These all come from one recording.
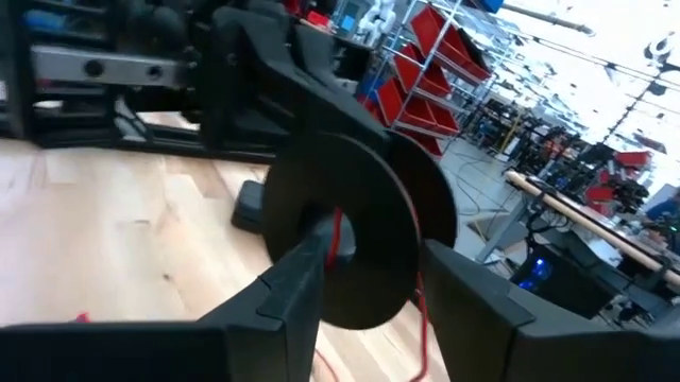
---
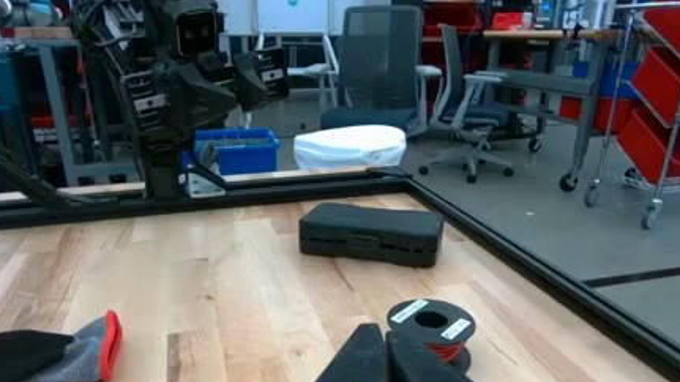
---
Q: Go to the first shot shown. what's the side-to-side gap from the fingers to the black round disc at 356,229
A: left: 0.6 centimeters
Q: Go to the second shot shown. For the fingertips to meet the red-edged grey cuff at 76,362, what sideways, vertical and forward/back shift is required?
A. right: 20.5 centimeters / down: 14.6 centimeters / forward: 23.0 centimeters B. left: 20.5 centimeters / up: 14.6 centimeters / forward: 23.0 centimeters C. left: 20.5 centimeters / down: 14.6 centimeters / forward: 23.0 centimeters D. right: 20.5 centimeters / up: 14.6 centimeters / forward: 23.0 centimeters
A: C
